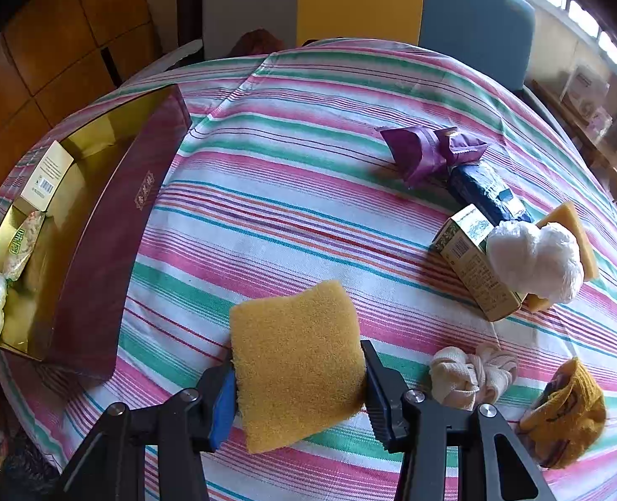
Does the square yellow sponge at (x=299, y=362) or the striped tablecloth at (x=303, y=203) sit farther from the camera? the striped tablecloth
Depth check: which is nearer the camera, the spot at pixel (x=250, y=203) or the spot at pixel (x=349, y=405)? the spot at pixel (x=349, y=405)
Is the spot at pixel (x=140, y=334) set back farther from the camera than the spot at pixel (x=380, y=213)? no
